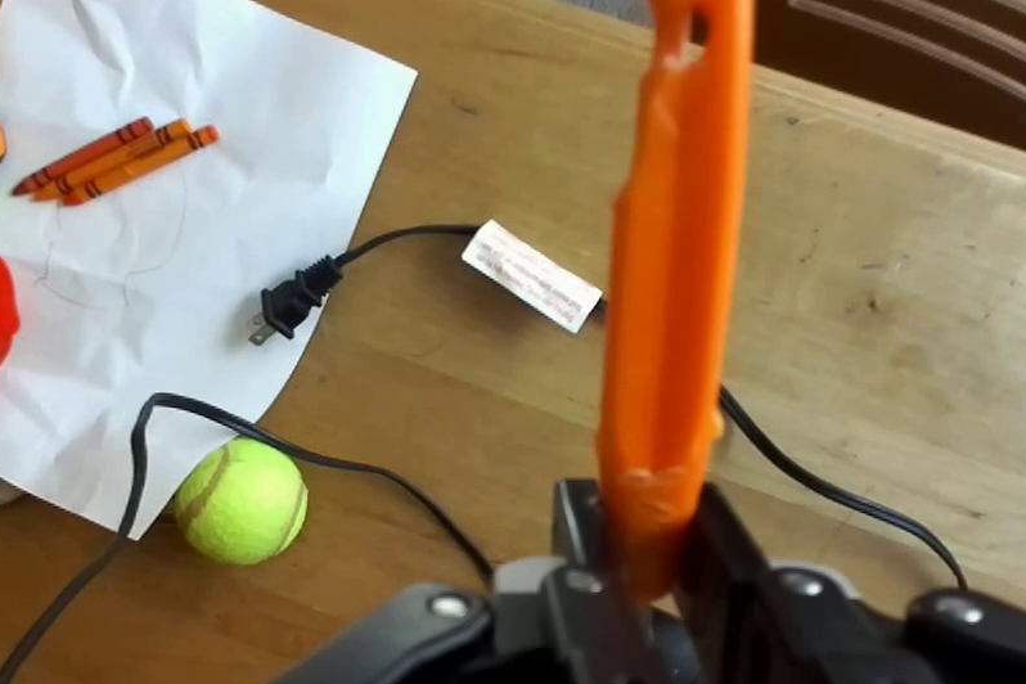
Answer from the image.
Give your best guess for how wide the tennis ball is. I'd estimate 0.061m.
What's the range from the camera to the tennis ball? It's roughly 0.445m from the lens.
